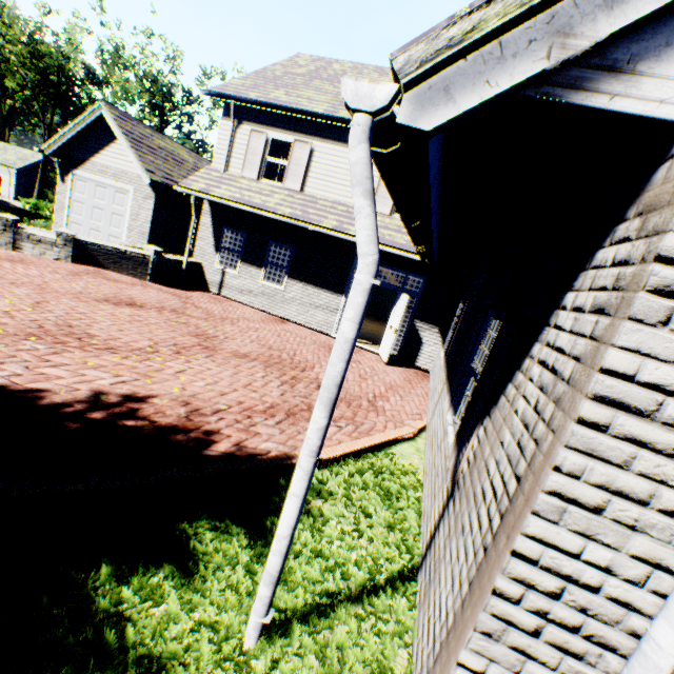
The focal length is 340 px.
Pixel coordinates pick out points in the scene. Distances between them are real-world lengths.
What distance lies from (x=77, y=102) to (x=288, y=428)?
41.5m

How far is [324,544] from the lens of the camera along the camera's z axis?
10.2 ft

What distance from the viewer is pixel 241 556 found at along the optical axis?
269cm

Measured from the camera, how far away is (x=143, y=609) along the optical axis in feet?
7.15

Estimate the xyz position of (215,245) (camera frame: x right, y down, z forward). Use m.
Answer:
(-4.72, -3.54, 13.08)

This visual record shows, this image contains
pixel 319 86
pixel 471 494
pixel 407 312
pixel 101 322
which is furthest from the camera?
pixel 407 312

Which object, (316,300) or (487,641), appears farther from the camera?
(316,300)

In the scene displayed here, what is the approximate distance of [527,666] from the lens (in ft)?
5.35

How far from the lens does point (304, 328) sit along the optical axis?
1248cm

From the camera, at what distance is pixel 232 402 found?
16.7ft

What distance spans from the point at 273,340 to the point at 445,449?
20.8ft

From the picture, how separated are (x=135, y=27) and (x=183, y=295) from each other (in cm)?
4558

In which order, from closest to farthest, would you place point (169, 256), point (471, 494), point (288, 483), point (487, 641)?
point (487, 641)
point (471, 494)
point (288, 483)
point (169, 256)

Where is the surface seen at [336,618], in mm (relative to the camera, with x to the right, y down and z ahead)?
(-4, 2127, 2545)

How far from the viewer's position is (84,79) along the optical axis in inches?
1120

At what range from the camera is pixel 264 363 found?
729 centimetres

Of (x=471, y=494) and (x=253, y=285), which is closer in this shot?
(x=471, y=494)

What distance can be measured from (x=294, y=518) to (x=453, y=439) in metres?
2.30

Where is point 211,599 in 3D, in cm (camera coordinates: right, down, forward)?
(-86, 180, 231)

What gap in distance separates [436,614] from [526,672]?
0.73 meters

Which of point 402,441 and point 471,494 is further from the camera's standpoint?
point 402,441

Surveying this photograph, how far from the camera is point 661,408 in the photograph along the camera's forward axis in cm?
134

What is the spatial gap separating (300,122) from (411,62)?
12.0 meters
